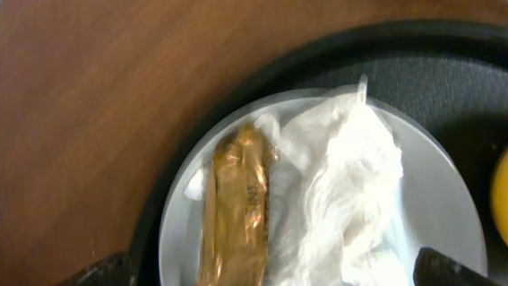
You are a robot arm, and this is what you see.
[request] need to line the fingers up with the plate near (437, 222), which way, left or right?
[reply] Right.
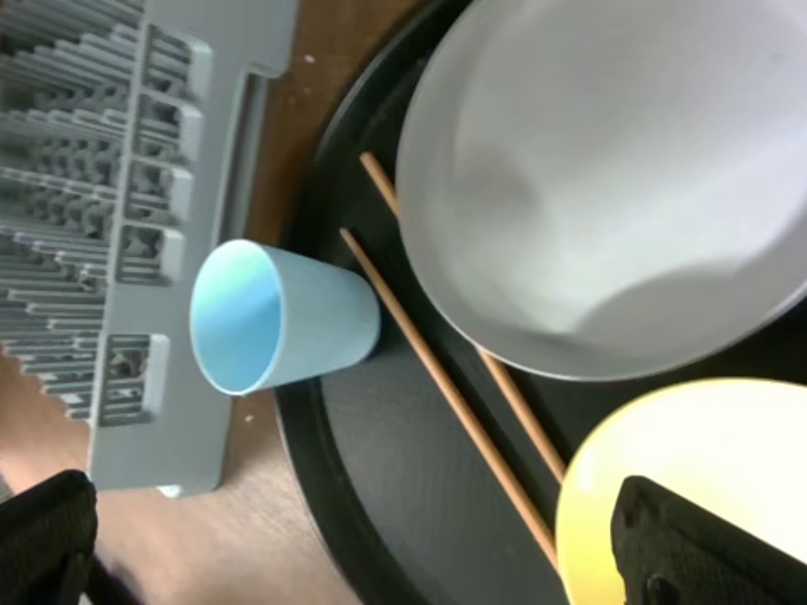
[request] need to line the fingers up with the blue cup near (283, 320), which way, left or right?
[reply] Left.
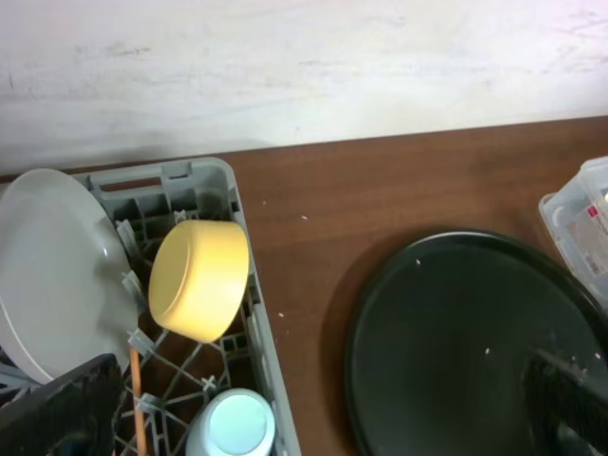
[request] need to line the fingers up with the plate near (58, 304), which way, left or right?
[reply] Left.
